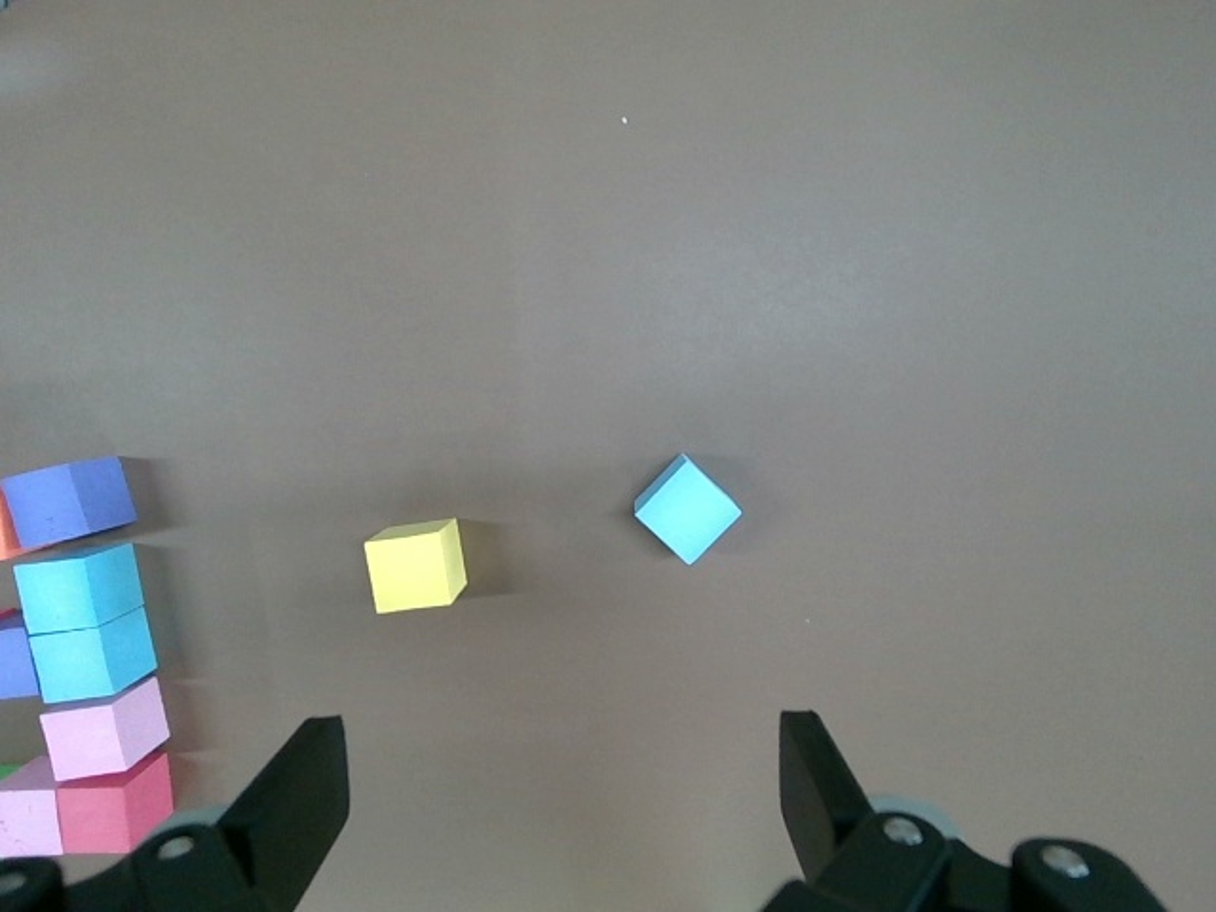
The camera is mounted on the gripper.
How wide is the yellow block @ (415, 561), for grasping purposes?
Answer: Around 76 millimeters
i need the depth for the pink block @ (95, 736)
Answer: Around 613 millimeters
